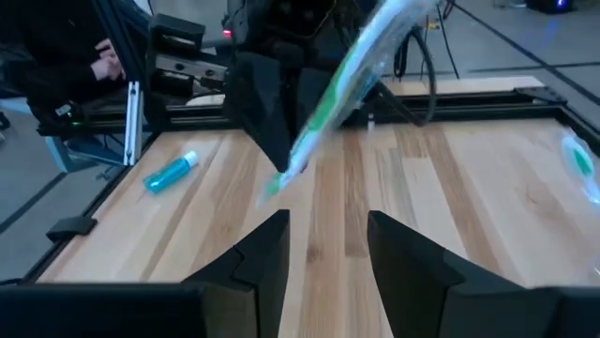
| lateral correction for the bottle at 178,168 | left |
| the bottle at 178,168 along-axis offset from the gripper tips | 35.8 centimeters |
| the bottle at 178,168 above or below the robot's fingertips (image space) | above |
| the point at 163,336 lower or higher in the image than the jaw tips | lower |
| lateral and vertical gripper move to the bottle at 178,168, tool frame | left by 20.6 centimeters, down by 11.3 centimeters |
